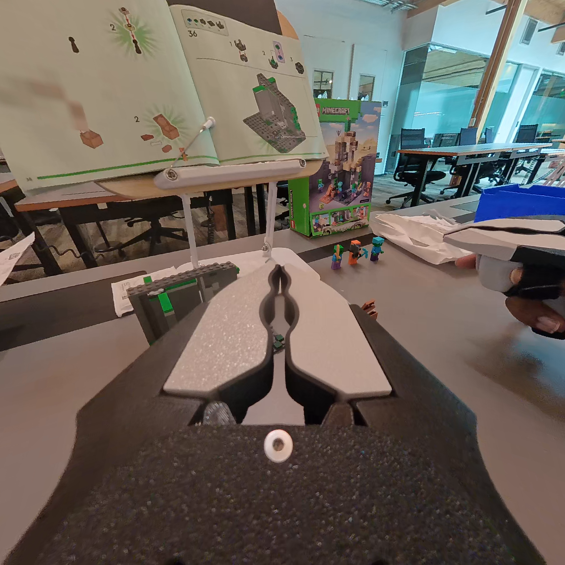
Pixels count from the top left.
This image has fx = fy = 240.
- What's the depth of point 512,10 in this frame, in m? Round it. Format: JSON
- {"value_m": 3.38}
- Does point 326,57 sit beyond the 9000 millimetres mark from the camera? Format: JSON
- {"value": false}
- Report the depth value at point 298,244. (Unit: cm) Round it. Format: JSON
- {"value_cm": 53}
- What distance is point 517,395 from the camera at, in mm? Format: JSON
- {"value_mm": 214}
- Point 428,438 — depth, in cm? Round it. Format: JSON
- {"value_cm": 5}
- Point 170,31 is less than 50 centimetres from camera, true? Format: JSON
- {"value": true}
